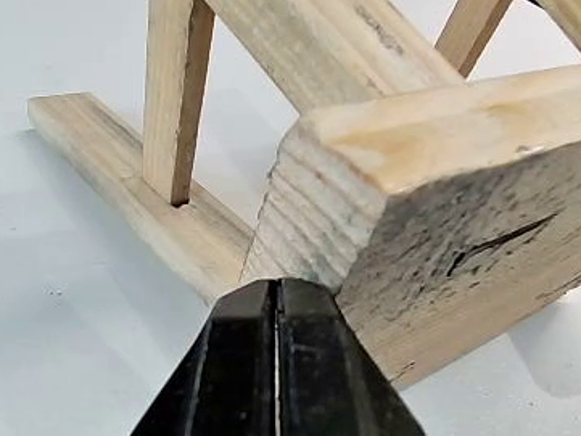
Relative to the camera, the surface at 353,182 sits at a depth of 7.9 cm.
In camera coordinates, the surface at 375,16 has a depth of 11.8 cm.
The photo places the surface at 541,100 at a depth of 10.5 cm.
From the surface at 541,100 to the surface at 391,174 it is 4.7 cm.
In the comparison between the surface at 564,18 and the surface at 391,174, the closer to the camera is the surface at 391,174.
